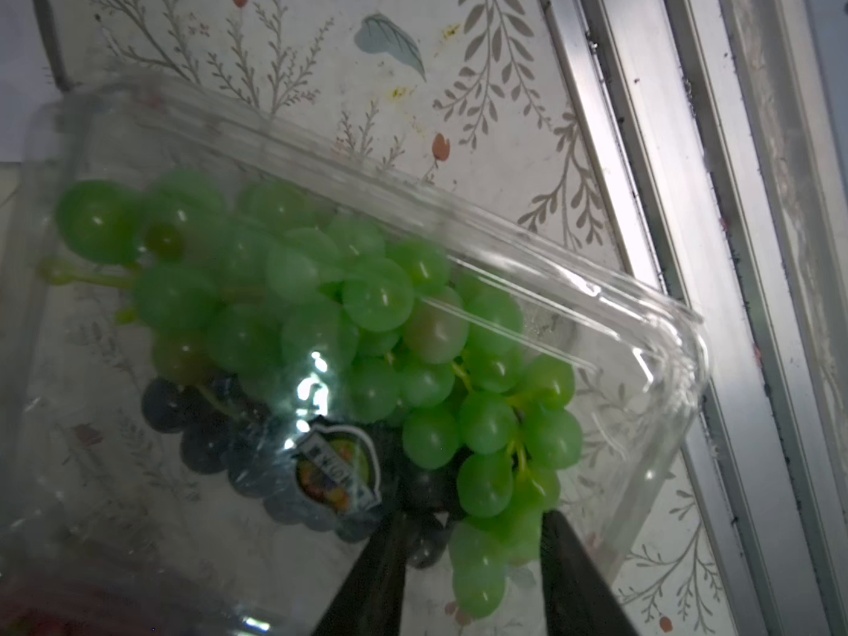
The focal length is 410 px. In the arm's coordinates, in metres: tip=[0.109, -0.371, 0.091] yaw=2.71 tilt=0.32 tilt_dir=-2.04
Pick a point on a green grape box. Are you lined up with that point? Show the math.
Green grape box: pixel (329, 330)
Spot straight below the gripper: (468, 455)
Error right in the image ≈ -0.036 m
Error up in the image ≈ 0.042 m
Image right, in the arm's axes = (cos(yaw), sin(yaw)) = (cos(2.71), sin(2.71)) = (-0.908, 0.418)
Image up, in the arm's axes = (-sin(yaw), cos(yaw)) = (-0.418, -0.908)
Move = error right × image right + error up × image up = -0.036 × (-0.908, 0.418) + 0.042 × (-0.418, -0.908) = (0.015, -0.053) m
Goal = tip + move = (0.109, -0.371) + (0.015, -0.053) = (0.124, -0.424) m
Distance to move = √(0.015² + (-0.053)²) = 0.055 m
Lined up (within 0.02 m)? 0.055 ≥ 0.02, so no
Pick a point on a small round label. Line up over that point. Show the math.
Small round label: pixel (336, 469)
Spot straight below the gripper: (468, 455)
Error right in the image ≈ -0.040 m
Error up in the image ≈ -0.001 m
Image right, in the arm's axes = (cos(yaw), sin(yaw)) = (cos(2.71), sin(2.71)) = (-0.908, 0.418)
Image up, in the arm's axes = (-sin(yaw), cos(yaw)) = (-0.418, -0.908)
Move = error right × image right + error up × image up = -0.040 × (-0.908, 0.418) + (-0.001) × (-0.418, -0.908) = (0.037, -0.016) m
Goal = tip + move = (0.109, -0.371) + (0.037, -0.016) = (0.146, -0.387) m
Distance to move = √(0.037² + (-0.016)²) = 0.040 m
Lined up before moving (within 0.02 m)? 0.040 ≥ 0.02, so no
